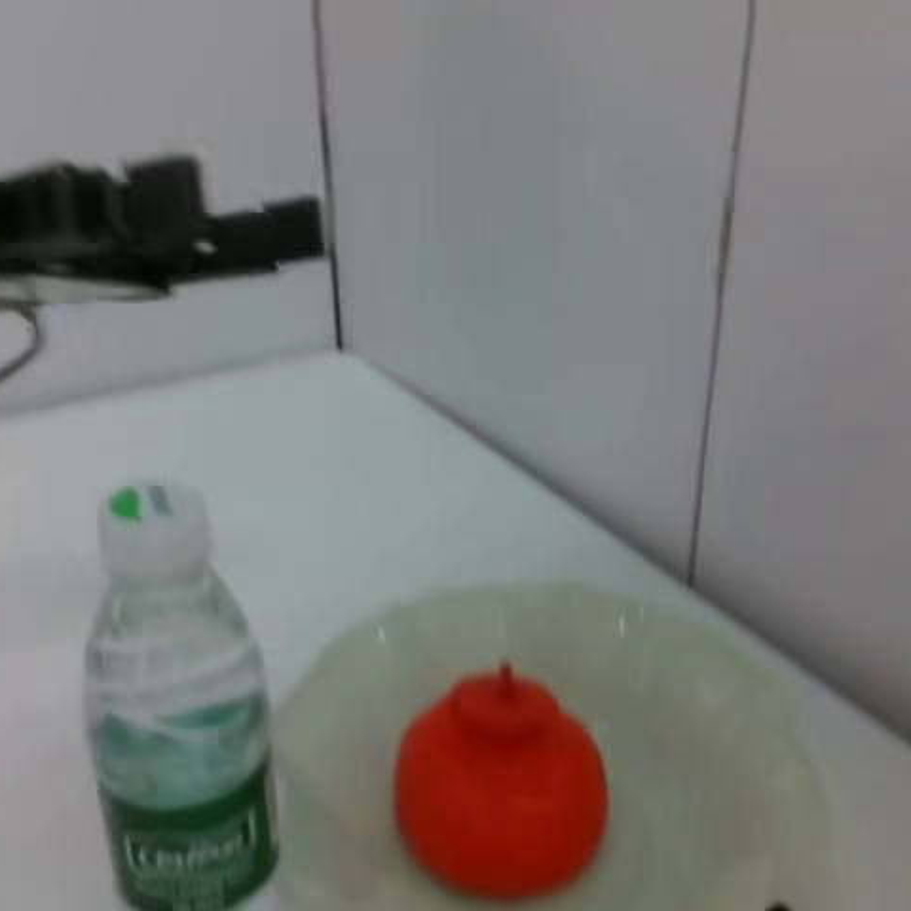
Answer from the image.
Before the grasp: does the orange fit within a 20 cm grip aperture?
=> Yes
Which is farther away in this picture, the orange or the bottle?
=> The orange
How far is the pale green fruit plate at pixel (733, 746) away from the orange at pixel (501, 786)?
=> ~10.8 cm
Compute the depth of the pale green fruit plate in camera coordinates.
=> ~49.0 cm
